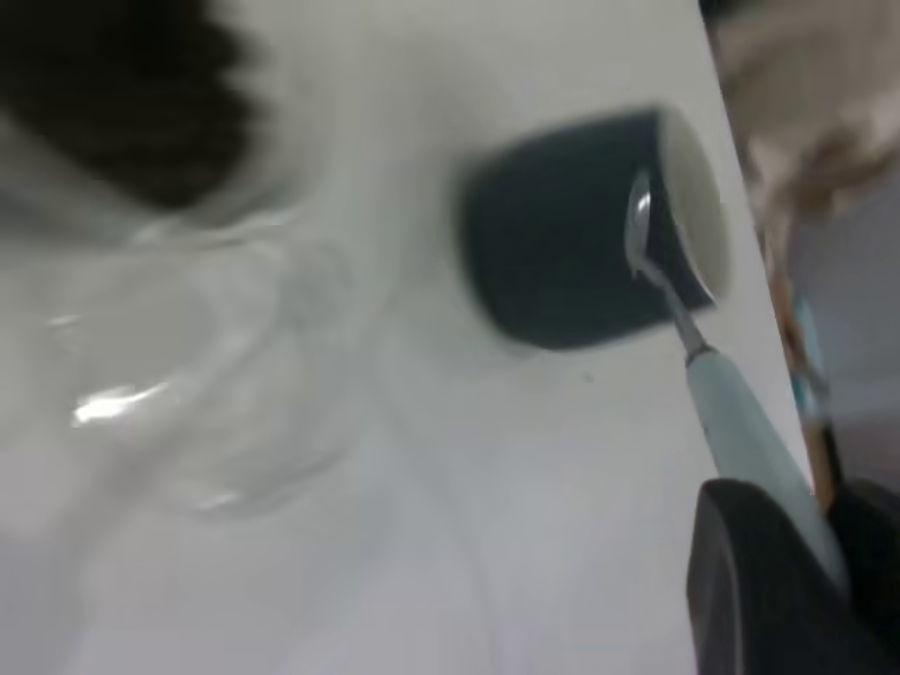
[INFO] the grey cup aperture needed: 11.2 centimeters
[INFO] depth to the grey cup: 32.9 centimeters
